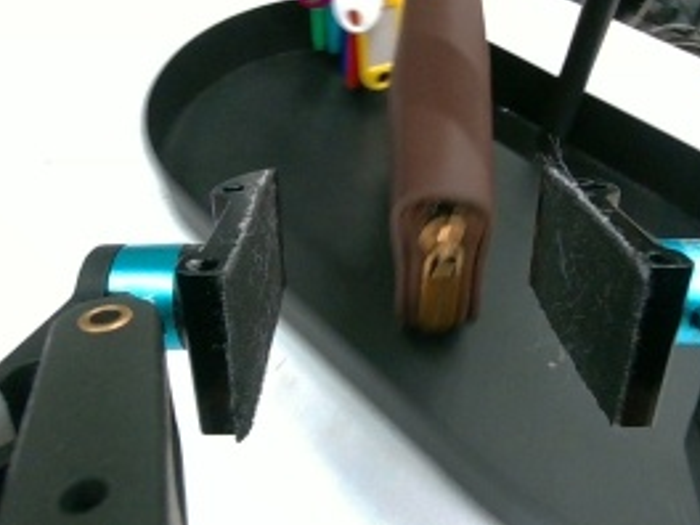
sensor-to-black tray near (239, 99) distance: 11 in
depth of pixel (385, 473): 7 in
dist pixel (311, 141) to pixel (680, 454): 7 in
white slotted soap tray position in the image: not found
